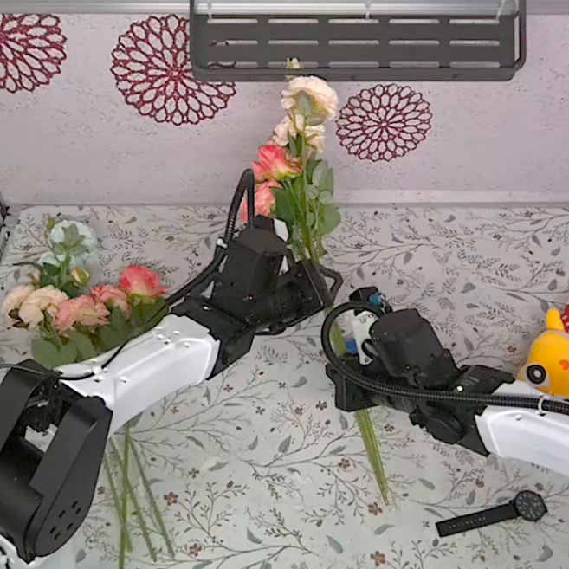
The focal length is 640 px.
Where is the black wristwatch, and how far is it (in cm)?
(529, 505), 87.3 cm
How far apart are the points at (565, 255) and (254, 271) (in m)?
0.730
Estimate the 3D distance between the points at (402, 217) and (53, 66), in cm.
67.2
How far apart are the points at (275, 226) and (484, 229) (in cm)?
52.8
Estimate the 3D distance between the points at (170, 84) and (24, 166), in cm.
33.7
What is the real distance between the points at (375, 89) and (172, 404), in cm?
62.0
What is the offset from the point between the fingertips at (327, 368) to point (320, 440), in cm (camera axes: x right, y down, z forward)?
-0.7, 11.3, 5.3
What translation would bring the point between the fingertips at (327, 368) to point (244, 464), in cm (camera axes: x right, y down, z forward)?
-11.6, 14.2, 3.4
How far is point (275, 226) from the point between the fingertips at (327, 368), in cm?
20.7
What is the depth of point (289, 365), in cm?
102.3
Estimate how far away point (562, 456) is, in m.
0.553
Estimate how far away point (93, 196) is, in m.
1.258
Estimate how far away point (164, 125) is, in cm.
113.6
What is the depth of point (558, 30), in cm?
100.4
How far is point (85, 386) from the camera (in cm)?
51.9
